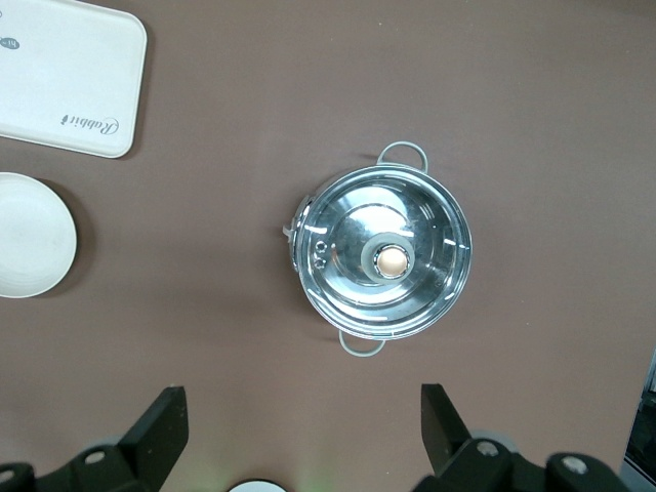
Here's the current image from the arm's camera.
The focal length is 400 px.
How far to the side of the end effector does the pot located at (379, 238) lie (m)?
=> 0.08 metres right to line up with the pot located at (379, 238).
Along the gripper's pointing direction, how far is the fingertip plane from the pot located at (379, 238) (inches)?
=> Estimated 14 inches.
